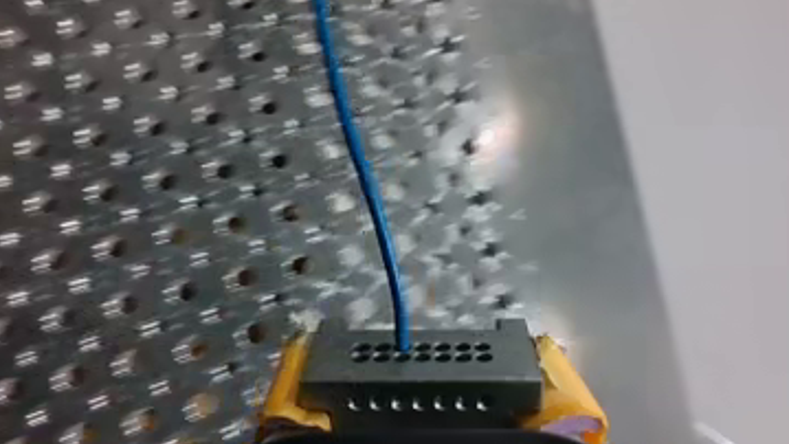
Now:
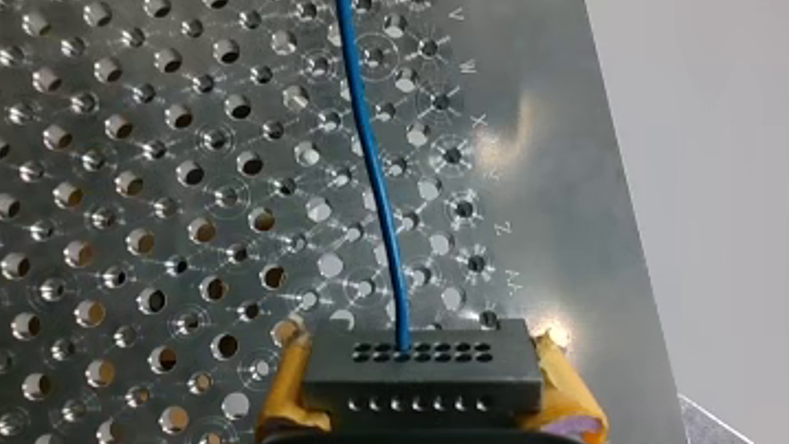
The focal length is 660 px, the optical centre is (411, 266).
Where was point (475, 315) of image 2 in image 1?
hidden
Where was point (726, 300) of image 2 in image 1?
[740, 329]
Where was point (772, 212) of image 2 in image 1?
[781, 243]
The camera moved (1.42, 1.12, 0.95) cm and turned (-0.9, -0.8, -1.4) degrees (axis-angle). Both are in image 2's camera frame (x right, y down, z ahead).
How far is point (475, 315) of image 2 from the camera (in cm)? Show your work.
In image 1: hidden, so can't triangulate
Depth by eye: about 23.3 cm
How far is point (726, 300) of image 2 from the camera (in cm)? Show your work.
In image 1: (740, 329)
Lens distortion: small
Corrected for the turn = (740, 329) rotated by (0.9, 0.8, 1.4) degrees = (750, 327)
Disparity in y = 327 - 300 = 27 px
Pixels from centre = 327 - 266 = 61 px
Depth = (focal length * move down - pixels from centre * move ahead) / disparity = (660 * 1.12 - 61 * 0.95) / 27 = (739.2 - 57.95) / 27 = 681.25 / 27 = 25.2 cm
